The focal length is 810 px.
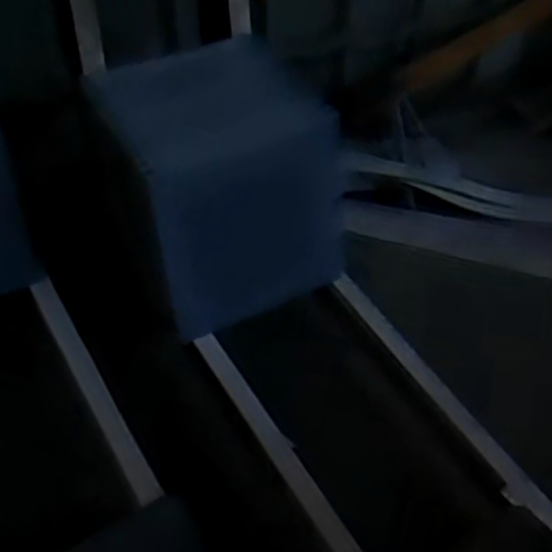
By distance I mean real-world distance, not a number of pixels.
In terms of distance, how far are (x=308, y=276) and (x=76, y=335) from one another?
1.325 feet

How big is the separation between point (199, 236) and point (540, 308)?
2.705ft

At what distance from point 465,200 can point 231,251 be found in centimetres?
72.5

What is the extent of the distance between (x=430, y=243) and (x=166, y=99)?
2.283ft

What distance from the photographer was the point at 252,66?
1.41 m

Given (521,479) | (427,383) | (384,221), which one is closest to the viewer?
(521,479)

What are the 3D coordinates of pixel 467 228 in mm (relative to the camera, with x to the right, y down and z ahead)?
(432, -108, 1787)

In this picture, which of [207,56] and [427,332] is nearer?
[207,56]

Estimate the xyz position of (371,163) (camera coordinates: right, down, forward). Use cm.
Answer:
(21.0, -24.4, 173.1)

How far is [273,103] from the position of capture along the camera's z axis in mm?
1294

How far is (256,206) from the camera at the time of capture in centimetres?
132.4

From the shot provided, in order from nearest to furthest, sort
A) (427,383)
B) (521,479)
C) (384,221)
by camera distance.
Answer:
1. (521,479)
2. (427,383)
3. (384,221)

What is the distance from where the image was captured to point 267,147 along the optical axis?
1251 mm

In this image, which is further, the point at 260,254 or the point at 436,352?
the point at 436,352

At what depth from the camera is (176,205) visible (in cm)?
132.0

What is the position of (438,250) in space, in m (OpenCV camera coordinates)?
(0.350, -0.057, 1.709)

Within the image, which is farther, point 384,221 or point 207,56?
point 384,221

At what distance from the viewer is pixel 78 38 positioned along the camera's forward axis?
4.394 ft

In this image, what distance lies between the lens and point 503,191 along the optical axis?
6.218ft

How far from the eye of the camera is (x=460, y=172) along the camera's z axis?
6.586 feet

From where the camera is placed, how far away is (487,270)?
1721mm

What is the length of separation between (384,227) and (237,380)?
1.929 feet

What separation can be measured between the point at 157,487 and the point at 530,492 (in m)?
0.52
